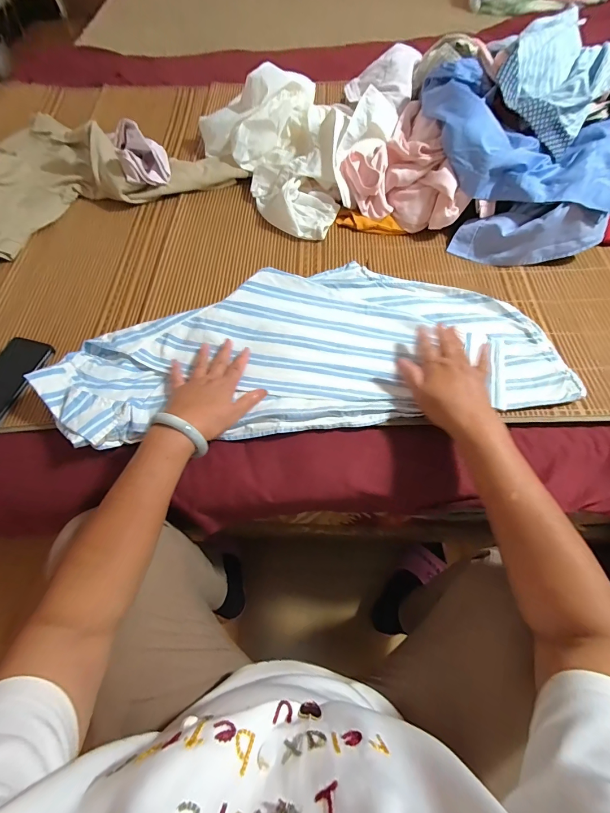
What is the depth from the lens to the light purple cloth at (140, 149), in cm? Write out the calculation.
Opposite edges: (127, 118), (153, 186)
Actual size parallel to the image plane ~ 14.4 cm
Size in the image = sqrt((153 - 127)**2 + (186 - 118)**2) = 73 px
Focal length ~ 340 px
Distance from the camera = focal length * actual size / size in the image = 340 * 14.4 / 73 = 67.1 cm
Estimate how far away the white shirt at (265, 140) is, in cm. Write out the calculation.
Opposite edges: (206, 116), (323, 239)
Actual size parallel to the image plane ~ 33.7 cm
Size in the image = sqrt((323 - 206)**2 + (239 - 116)**2) = 170 px
Distance from the camera = focal length * actual size / size in the image = 340 * 33.7 / 170 = 67.4 cm
